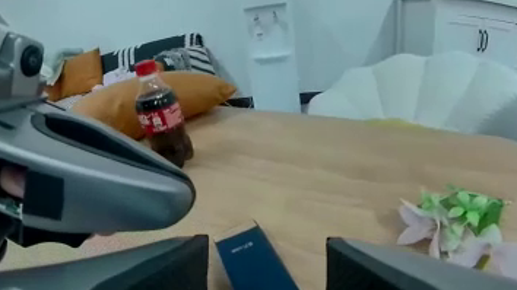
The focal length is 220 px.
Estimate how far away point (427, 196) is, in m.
0.171
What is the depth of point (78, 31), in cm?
158.4
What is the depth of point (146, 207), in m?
0.086
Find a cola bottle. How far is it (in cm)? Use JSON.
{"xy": [159, 112], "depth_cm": 26.8}
